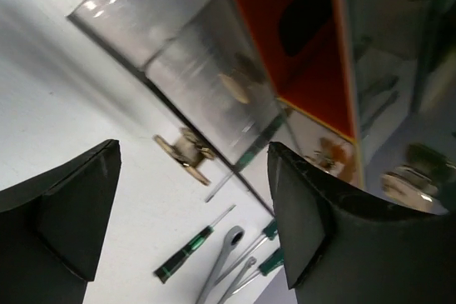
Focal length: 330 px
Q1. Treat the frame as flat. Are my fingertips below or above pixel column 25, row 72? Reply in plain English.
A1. The fingertips appear below pixel column 25, row 72 in the frame.

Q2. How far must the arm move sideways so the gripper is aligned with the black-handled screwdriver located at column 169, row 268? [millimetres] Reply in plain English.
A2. The side offset from the fingertips to the black-handled screwdriver located at column 169, row 268 works out to 42 mm to the left.

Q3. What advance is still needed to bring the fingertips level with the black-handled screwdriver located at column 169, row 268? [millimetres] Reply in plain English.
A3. Moving straight along its axis, the tool tip reaches the level of the black-handled screwdriver located at column 169, row 268 after 32 mm.

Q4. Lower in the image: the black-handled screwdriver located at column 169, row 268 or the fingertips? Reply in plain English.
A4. The black-handled screwdriver located at column 169, row 268 is lower in the image.

